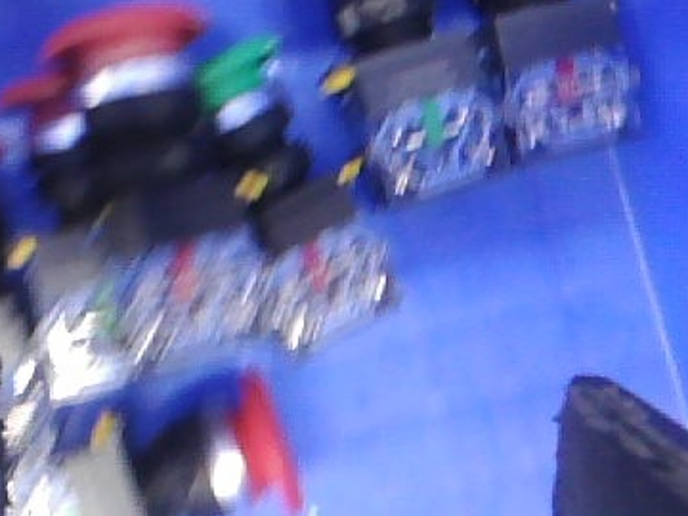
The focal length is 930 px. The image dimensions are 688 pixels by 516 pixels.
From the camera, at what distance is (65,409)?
0.227m

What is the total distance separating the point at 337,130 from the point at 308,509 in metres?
0.104

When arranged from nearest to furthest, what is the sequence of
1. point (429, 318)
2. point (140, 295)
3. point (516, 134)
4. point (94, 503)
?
1. point (140, 295)
2. point (94, 503)
3. point (516, 134)
4. point (429, 318)

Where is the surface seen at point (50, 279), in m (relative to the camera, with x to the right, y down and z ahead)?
(-0.071, 0.005, 0.222)

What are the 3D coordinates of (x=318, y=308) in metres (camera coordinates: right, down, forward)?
(-0.006, 0.013, 0.234)

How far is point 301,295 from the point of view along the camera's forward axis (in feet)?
0.767

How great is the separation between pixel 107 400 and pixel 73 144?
67 mm

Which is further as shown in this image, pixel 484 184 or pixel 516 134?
pixel 484 184

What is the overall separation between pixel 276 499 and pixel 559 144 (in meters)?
0.120

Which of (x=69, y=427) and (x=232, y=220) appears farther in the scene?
(x=69, y=427)

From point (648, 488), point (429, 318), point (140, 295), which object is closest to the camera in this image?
point (648, 488)

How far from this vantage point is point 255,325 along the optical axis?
0.684 feet

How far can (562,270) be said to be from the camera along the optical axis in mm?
274

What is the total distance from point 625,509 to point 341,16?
0.174 metres

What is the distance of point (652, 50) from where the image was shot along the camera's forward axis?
0.822 feet

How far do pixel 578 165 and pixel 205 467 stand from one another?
0.448ft

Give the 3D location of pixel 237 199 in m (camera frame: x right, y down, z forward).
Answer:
(-0.024, -0.013, 0.207)

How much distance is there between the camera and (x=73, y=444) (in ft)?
0.744

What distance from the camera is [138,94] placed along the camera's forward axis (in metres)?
0.203

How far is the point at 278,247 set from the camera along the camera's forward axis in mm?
232

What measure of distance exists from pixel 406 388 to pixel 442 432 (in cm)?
1.6

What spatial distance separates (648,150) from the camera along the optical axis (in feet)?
0.860

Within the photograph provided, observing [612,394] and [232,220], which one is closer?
[612,394]
